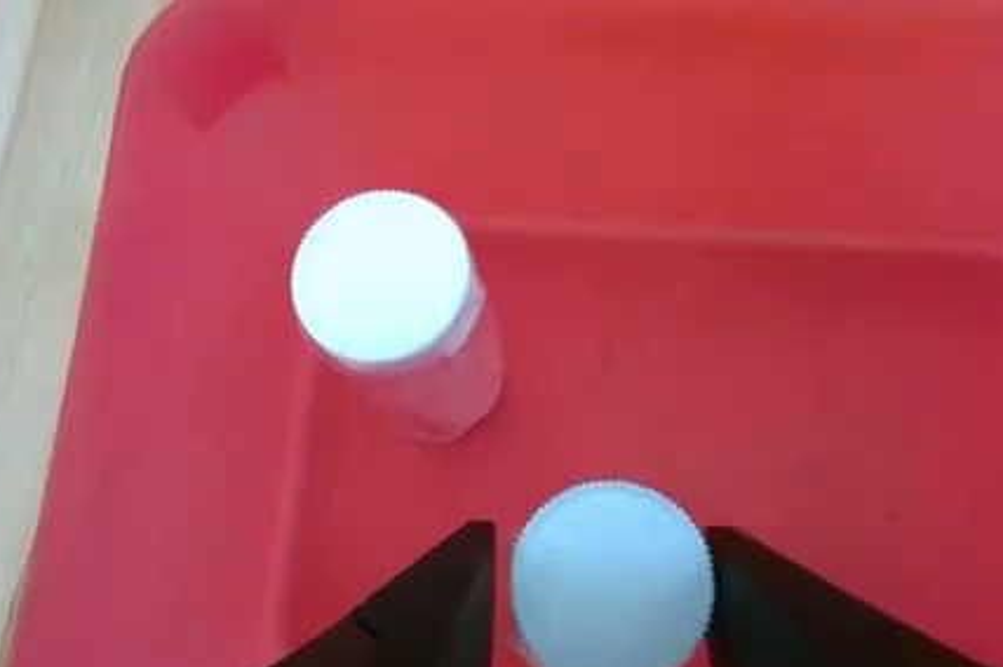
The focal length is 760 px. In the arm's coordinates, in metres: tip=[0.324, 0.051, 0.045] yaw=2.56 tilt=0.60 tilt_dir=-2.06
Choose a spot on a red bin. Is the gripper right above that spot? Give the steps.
Red bin: at (903, 374)
Spot straight below the gripper: (603, 563)
Gap right in the image ≈ 0.067 m
Gap up in the image ≈ 0.044 m
Image right, in the arm's axes = (cos(yaw), sin(yaw)) = (cos(2.56), sin(2.56)) = (-0.836, 0.549)
Image up, in the arm's axes = (-sin(yaw), cos(yaw)) = (-0.549, -0.836)
Move = gap right · image right + gap up · image up = 0.067 · (-0.836, 0.549) + 0.044 · (-0.549, -0.836) = (-0.080, 0.000) m
Goal = tip + move = (0.324, 0.051) + (-0.080, 0.000) = (0.244, 0.051) m
Length of the move = √((-0.080)² + 0.000²) = 0.080 m
Lined up (within 0.02 m)? 0.080 ≥ 0.02, so no
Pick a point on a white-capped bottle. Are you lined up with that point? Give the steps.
White-capped bottle: at (611, 585)
Spot straight below the gripper: (603, 563)
Gap right in the image ≈ 0.000 m
Gap up in the image ≈ -0.004 m
Image right, in the arm's axes = (cos(yaw), sin(yaw)) = (cos(2.56), sin(2.56)) = (-0.836, 0.549)
Image up, in the arm's axes = (-sin(yaw), cos(yaw)) = (-0.549, -0.836)
Move = gap right · image right + gap up · image up = 0.000 · (-0.836, 0.549) + (-0.004) · (-0.549, -0.836) = (0.002, 0.003) m
Goal = tip + move = (0.324, 0.051) + (0.002, 0.003) = (0.326, 0.054) m
Length of the move = √(0.002² + 0.003²) = 0.004 m
Lined up (within 0.02 m)? 0.004 < 0.02, so yes
